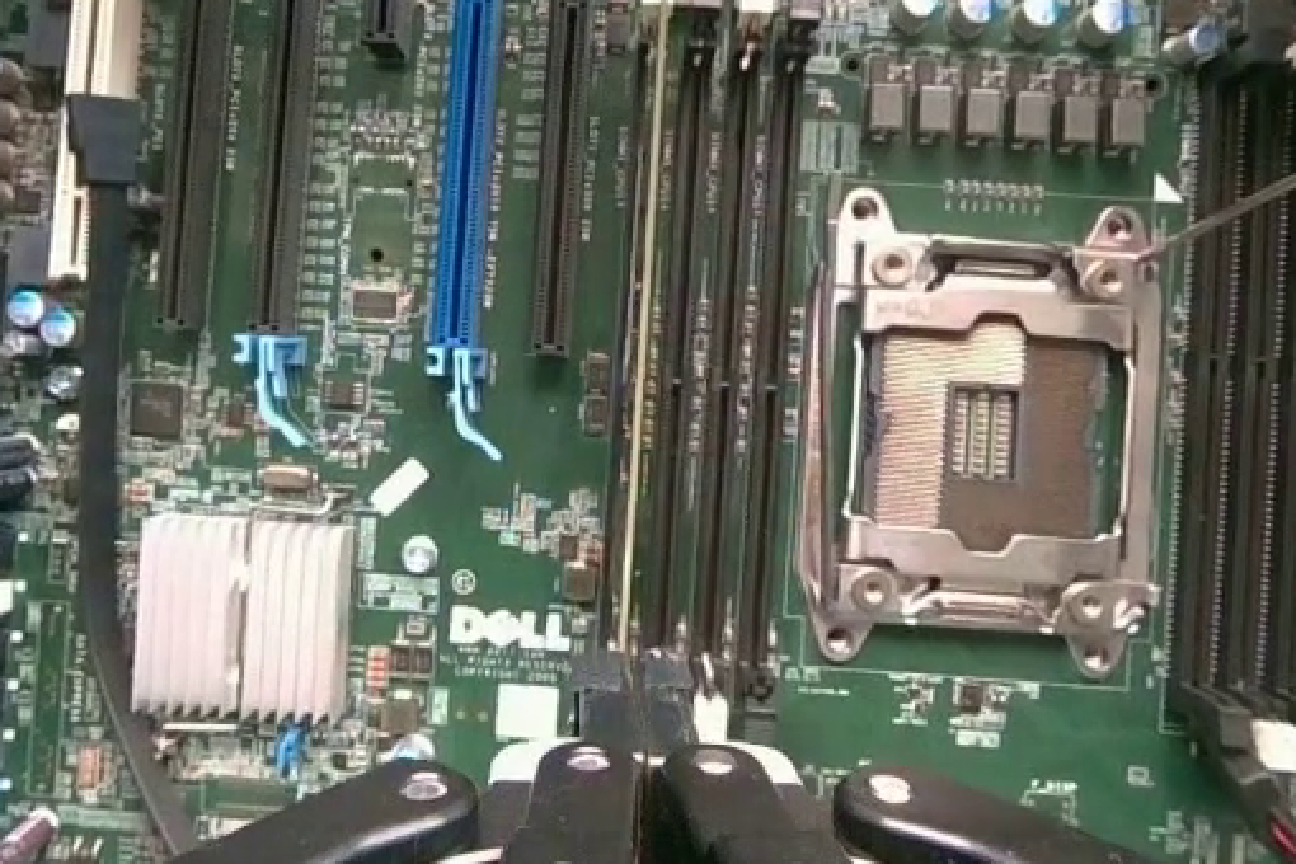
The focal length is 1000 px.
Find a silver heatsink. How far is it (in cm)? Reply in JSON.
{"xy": [245, 598], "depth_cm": 21.5}
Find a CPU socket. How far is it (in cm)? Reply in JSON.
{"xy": [979, 387], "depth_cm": 21.7}
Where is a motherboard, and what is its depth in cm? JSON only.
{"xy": [600, 402], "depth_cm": 22.1}
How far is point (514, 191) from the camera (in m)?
0.22
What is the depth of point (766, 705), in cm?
21.0
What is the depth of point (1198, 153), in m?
0.22
